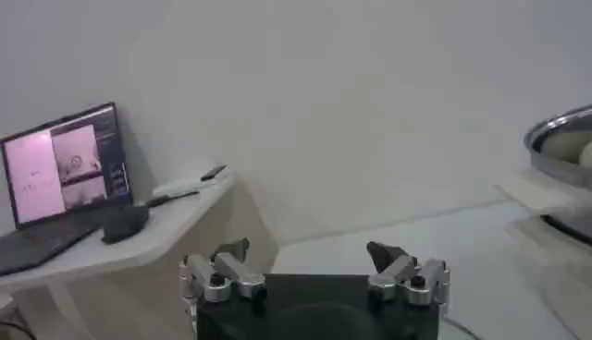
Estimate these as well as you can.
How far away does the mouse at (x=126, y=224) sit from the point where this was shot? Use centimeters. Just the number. 50.5
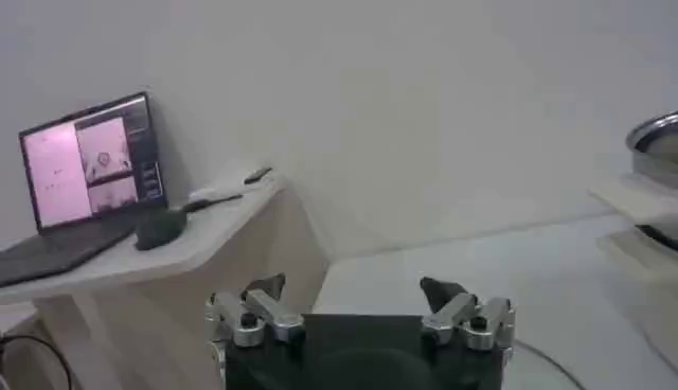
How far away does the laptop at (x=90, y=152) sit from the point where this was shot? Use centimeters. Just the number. 78.9
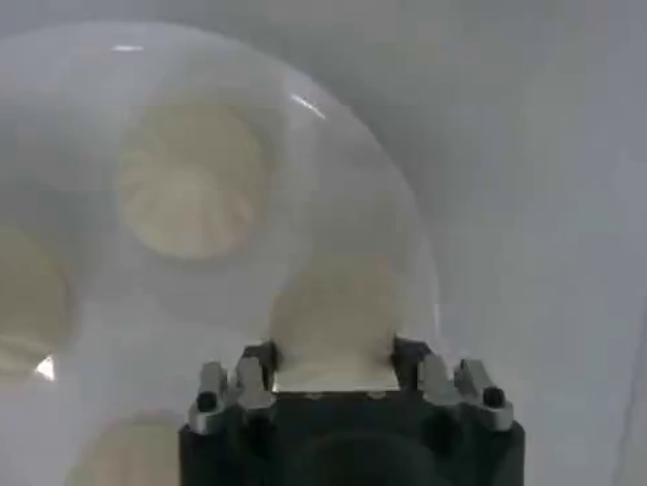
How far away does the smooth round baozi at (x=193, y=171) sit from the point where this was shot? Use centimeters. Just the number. 21.9
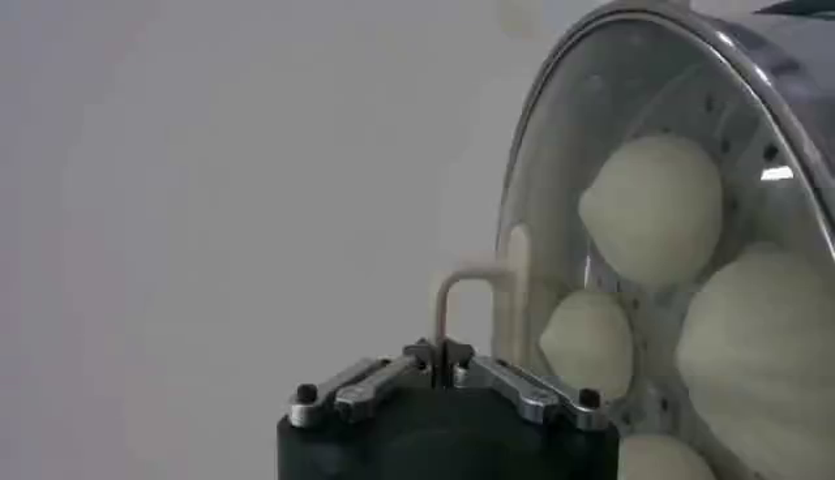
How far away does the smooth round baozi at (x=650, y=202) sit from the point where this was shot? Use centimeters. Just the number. 19.0
